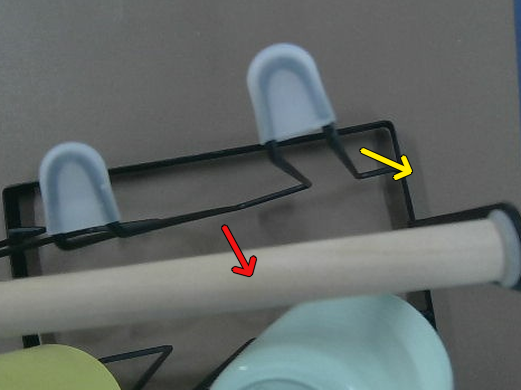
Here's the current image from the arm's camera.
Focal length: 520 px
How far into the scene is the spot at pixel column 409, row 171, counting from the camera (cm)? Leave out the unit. 28.8
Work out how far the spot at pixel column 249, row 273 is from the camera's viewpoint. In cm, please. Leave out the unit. 11.9
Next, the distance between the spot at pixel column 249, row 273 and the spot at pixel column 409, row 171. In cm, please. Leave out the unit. 19.2
